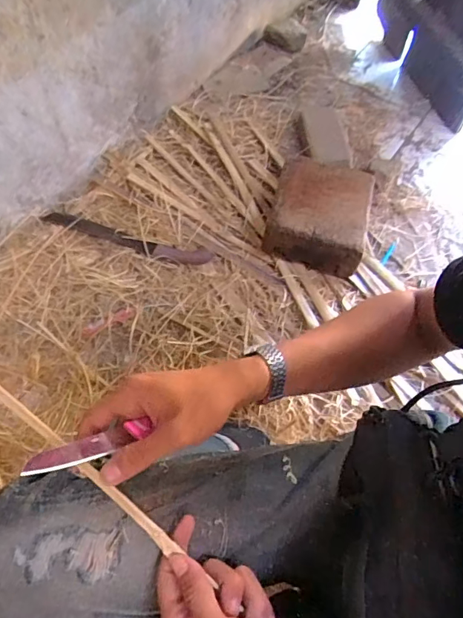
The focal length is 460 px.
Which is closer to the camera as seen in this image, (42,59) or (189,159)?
(42,59)

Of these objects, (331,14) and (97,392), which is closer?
(97,392)

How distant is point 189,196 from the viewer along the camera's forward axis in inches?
44.28

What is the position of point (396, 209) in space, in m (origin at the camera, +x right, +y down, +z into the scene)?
(0.405, -0.244, 1.129)

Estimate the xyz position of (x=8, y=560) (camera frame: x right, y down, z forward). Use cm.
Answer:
(-17.1, 19.3, 35.4)

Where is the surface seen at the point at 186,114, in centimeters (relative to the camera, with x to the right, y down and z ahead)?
(-12.6, -53.8, 127.9)

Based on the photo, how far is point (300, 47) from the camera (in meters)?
1.452

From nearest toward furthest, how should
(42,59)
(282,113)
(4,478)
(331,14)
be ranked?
(4,478)
(42,59)
(282,113)
(331,14)

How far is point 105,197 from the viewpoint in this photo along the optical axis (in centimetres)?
112.1

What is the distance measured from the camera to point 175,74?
4.122 feet

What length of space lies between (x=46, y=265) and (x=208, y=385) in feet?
2.506

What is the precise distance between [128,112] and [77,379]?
0.702 m

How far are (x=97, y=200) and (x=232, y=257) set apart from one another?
364 mm

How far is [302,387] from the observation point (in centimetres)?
45.3

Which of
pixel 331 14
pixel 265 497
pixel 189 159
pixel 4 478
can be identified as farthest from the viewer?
pixel 331 14

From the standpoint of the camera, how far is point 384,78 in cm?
138.0

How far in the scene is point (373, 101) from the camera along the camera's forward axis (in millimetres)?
1343

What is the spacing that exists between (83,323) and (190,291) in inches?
9.27

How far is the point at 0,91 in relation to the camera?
0.875 meters

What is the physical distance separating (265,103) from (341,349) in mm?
1075

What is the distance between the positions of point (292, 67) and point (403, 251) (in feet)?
2.425

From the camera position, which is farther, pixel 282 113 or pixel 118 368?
pixel 282 113

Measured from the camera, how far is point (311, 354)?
44.8 centimetres
